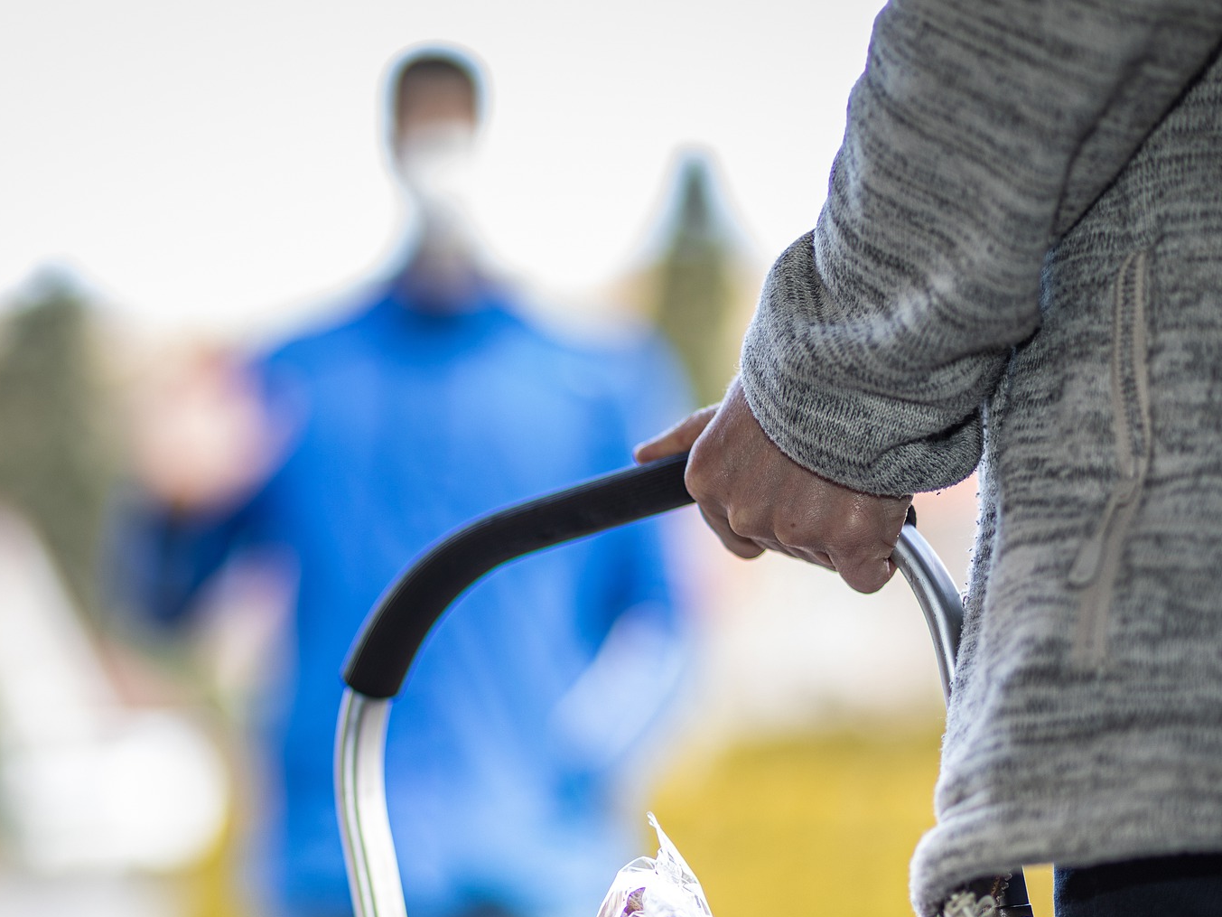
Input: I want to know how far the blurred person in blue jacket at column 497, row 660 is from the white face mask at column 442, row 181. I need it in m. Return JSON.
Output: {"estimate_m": 0.57}
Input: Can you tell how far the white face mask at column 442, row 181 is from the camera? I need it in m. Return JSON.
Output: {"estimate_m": 2.39}
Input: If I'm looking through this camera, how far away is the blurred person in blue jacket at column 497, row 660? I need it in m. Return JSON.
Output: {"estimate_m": 2.16}
